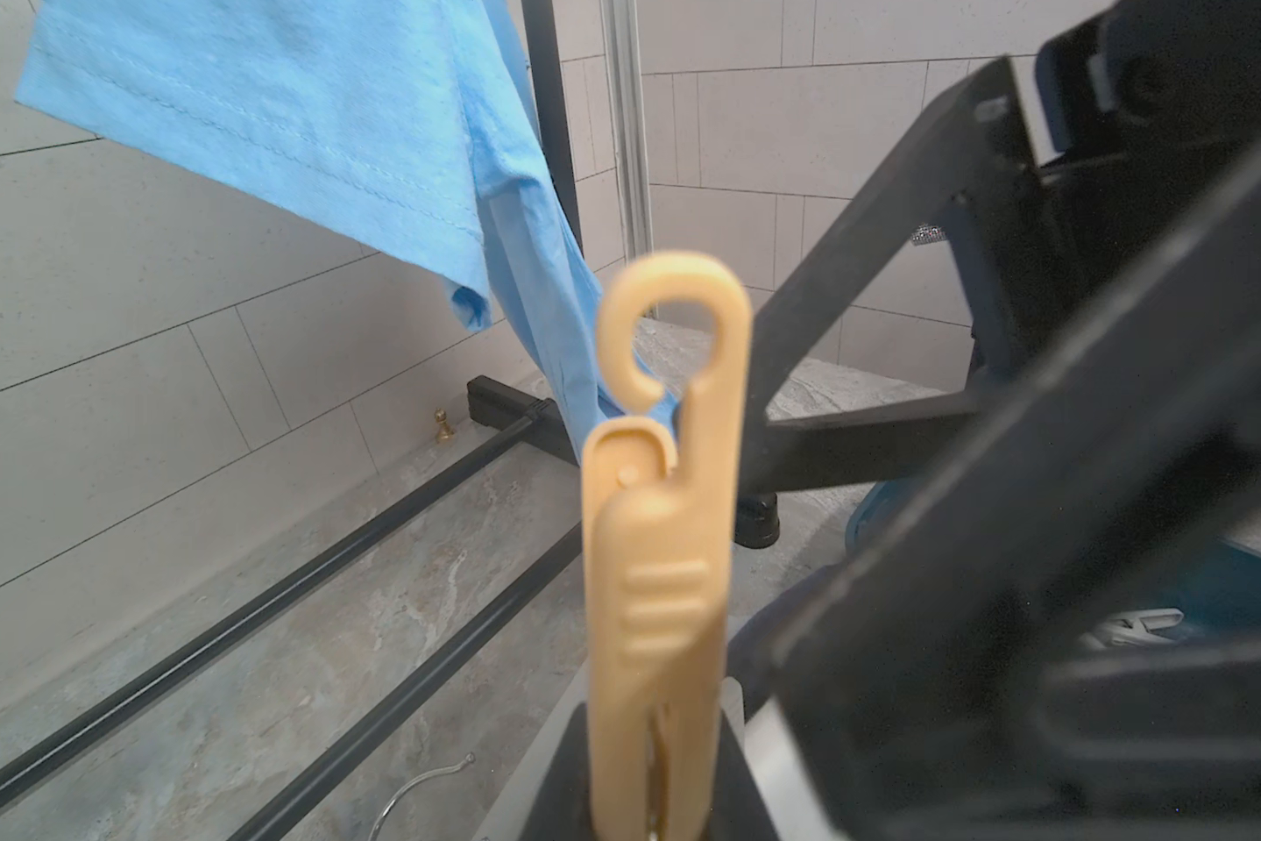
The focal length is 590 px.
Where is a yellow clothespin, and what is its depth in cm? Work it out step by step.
Position in the image: (675, 642)
Opposite edges: (584, 564), (729, 575)
Span in pixels = sqrt((729 - 584)^2 + (575 - 564)^2) = 145 px
True span ≈ 1.6 cm
Distance = focal length * true span / span in pixels = 590 * 1.6 / 145 = 6.5 cm
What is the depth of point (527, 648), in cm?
41.1
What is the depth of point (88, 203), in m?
0.410
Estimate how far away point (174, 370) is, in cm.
47.1
